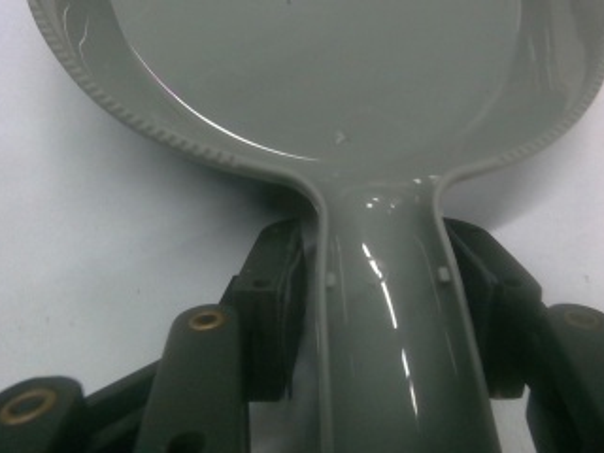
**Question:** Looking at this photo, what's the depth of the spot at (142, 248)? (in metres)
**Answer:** About 0.118 m

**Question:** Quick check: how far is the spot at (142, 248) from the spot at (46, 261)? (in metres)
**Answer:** About 0.025 m

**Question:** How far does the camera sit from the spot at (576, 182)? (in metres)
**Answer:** About 0.130 m

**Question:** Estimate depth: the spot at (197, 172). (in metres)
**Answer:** About 0.119 m

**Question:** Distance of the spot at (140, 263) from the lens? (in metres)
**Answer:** About 0.116 m

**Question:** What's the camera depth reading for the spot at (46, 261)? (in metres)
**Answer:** About 0.116 m

